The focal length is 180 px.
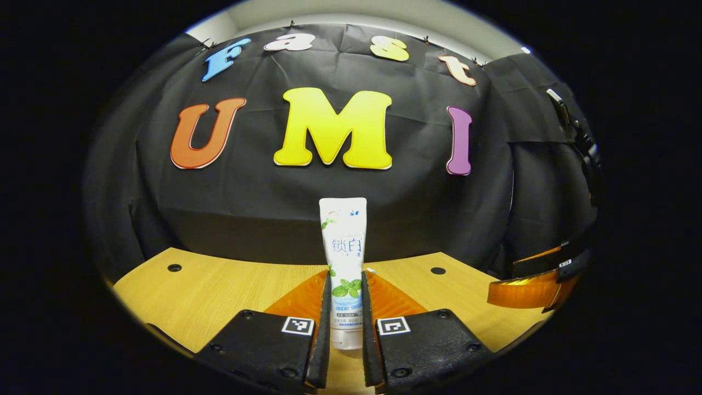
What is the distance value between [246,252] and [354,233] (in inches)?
19.57

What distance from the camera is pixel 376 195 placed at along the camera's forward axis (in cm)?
52.1

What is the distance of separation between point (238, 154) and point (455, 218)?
2.682ft

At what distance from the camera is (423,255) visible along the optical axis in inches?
25.29

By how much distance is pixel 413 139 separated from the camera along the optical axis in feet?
1.681

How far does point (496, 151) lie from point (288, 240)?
3.232 feet

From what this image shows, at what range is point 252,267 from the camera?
1.414 ft

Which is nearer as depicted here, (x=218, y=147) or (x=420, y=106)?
(x=218, y=147)

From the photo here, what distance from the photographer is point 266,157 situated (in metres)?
0.450

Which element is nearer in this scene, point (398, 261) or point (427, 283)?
point (427, 283)

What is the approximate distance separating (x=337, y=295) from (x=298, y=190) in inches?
16.14

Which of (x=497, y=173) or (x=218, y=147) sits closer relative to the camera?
(x=218, y=147)

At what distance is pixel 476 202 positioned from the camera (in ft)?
2.062

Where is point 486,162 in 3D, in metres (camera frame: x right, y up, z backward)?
(0.613, 0.199, -0.599)

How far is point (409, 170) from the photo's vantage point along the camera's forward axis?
20.66 inches

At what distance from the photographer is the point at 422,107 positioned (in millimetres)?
512

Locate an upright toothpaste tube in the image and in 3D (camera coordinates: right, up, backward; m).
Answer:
[344, 263], at (-0.004, -0.051, -0.121)

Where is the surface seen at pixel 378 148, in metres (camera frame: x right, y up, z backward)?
(0.084, 0.179, -0.501)
